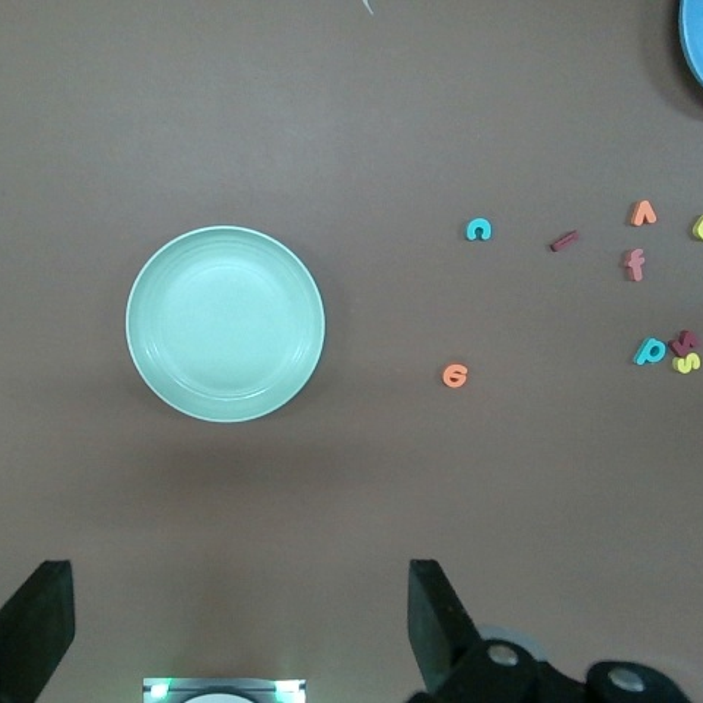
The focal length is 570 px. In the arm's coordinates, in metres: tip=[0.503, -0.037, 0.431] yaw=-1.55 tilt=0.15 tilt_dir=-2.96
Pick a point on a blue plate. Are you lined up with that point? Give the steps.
Blue plate: pixel (226, 321)
Spot straight below the gripper: (257, 321)
Error right in the picture: about -0.033 m
Error up in the picture: about 0.001 m
Picture right, in the arm's axes = (cos(yaw), sin(yaw)) = (cos(-1.55), sin(-1.55)) = (0.021, -1.000)
Picture up, in the arm's axes = (-sin(yaw), cos(yaw)) = (1.000, 0.021)
Move = error right * picture right + error up * picture up = -0.033 * (0.021, -1.000) + 0.001 * (1.000, 0.021) = (0.000, 0.033) m
New position = tip + move = (0.503, -0.037) + (0.000, 0.033) = (0.503, -0.004) m
Length of the move = sqrt(0.000^2 + 0.033^2) = 0.033 m
Lined up (within 0.02 m)? 0.033 >= 0.02, so no
